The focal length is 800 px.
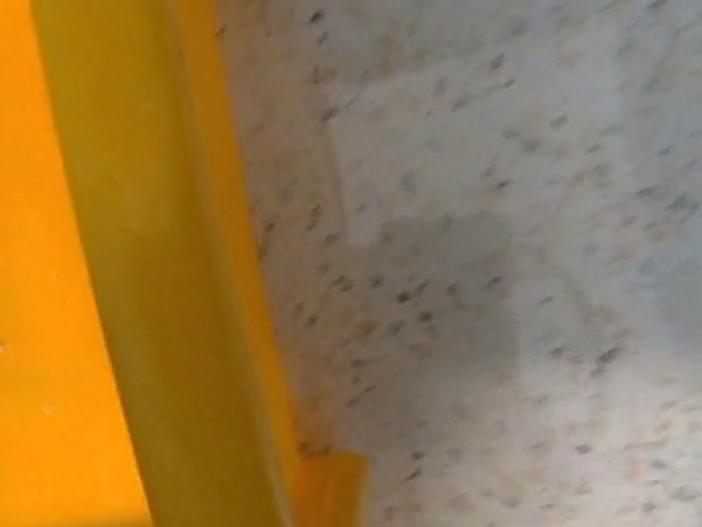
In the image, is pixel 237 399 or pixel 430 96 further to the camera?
pixel 430 96

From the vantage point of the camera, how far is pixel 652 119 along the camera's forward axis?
133mm

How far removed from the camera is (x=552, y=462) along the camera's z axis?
133 mm

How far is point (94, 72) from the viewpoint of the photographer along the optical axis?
67 mm

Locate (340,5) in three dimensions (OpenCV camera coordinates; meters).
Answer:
(-0.002, -0.042, 0.136)

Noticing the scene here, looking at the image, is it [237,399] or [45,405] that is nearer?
[237,399]

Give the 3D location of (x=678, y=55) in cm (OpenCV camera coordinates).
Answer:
(5.0, -3.1, 13.3)

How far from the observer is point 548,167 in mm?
134

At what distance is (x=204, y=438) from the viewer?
0.226ft

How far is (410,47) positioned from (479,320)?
0.150ft

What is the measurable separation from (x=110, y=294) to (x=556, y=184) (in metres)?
0.09

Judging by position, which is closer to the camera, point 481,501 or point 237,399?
point 237,399

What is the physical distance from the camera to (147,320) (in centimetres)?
6.8

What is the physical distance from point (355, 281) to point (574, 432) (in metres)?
0.04

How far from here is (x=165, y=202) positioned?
0.07 m

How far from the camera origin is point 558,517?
0.13 m

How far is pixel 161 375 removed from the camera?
68 millimetres

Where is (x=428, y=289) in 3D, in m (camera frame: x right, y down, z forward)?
(0.013, 0.005, 0.135)

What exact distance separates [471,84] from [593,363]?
49 millimetres

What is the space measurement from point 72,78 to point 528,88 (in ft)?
0.28

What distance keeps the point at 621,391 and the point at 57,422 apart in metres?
0.10
